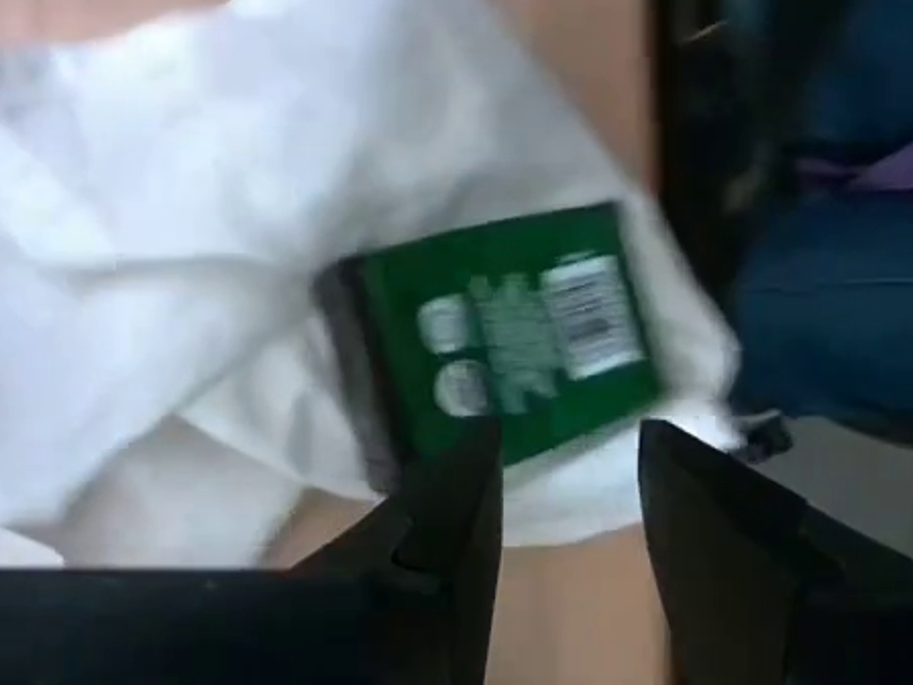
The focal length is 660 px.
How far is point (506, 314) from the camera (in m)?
0.161
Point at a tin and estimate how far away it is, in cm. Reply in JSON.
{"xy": [496, 349], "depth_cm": 15.9}
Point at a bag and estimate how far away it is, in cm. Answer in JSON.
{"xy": [121, 306], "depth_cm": 13.8}
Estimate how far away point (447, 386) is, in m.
0.151
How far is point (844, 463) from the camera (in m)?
1.309
